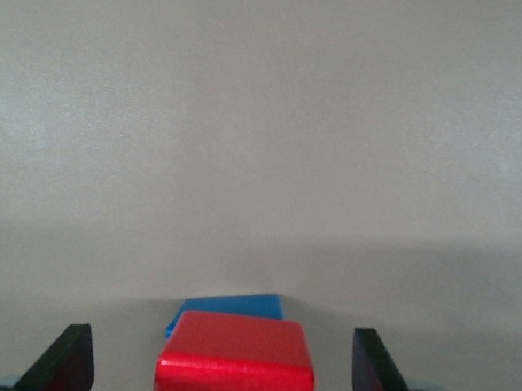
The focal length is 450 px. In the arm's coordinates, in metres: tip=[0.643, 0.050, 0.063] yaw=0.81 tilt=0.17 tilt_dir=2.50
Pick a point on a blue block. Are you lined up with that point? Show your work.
Blue block: at (265, 306)
Going straight down, the gripper lands at: (227, 338)
Offset right in the picture ≈ 0.016 m
Offset up in the picture ≈ -0.002 m
Picture right, in the arm's axes = (cos(yaw), sin(yaw)) = (cos(0.81), sin(0.81)) = (0.689, 0.724)
Picture up, in the arm's axes = (-sin(yaw), cos(yaw)) = (-0.724, 0.689)
Move = offset right × picture right + offset up × picture up = 0.016 × (0.689, 0.724) + (-0.002) × (-0.724, 0.689) = (0.012, 0.010) m
Target = tip + move = (0.643, 0.050) + (0.012, 0.010) = (0.655, 0.060) m
Length of the move = √(0.012² + 0.010²) = 0.016 m
Lined up (within 0.02 m)? 0.016 < 0.02, so yes
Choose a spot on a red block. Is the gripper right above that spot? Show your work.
Red block: at (234, 376)
Going straight down, the gripper lands at: (227, 338)
Offset right in the picture ≈ 0.004 m
Offset up in the picture ≈ -0.006 m
Picture right, in the arm's axes = (cos(yaw), sin(yaw)) = (cos(0.81), sin(0.81)) = (0.689, 0.724)
Picture up, in the arm's axes = (-sin(yaw), cos(yaw)) = (-0.724, 0.689)
Move = offset right × picture right + offset up × picture up = 0.004 × (0.689, 0.724) + (-0.006) × (-0.724, 0.689) = (0.007, -0.001) m
Target = tip + move = (0.643, 0.050) + (0.007, -0.001) = (0.650, 0.049) m
Length of the move = √(0.007² + (-0.001)²) = 0.007 m
Lined up (within 0.02 m)? 0.007 < 0.02, so yes
